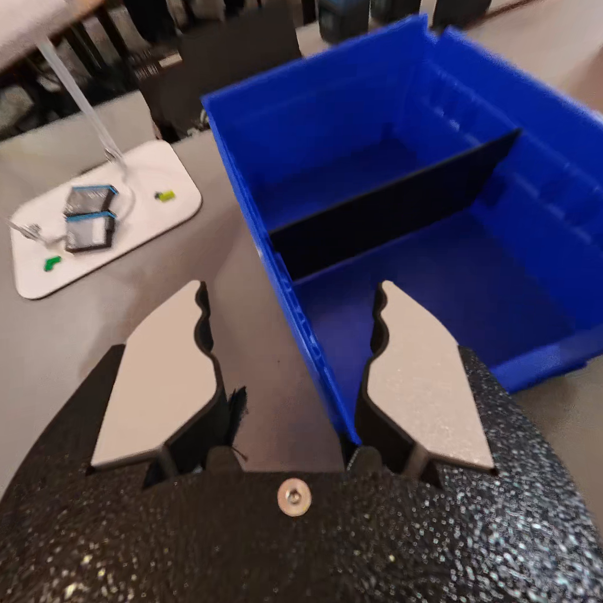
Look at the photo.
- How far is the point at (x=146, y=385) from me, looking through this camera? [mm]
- Approx. 72 millimetres
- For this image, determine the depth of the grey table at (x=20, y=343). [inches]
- Approx. 10.7 inches
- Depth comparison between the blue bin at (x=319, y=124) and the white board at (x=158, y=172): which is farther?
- The white board
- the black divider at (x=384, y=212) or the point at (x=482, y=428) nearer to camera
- The point at (x=482, y=428)
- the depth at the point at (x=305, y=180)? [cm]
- Approx. 32.2 centimetres
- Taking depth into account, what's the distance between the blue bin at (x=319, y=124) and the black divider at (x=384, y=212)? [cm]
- Approx. 13.8 centimetres
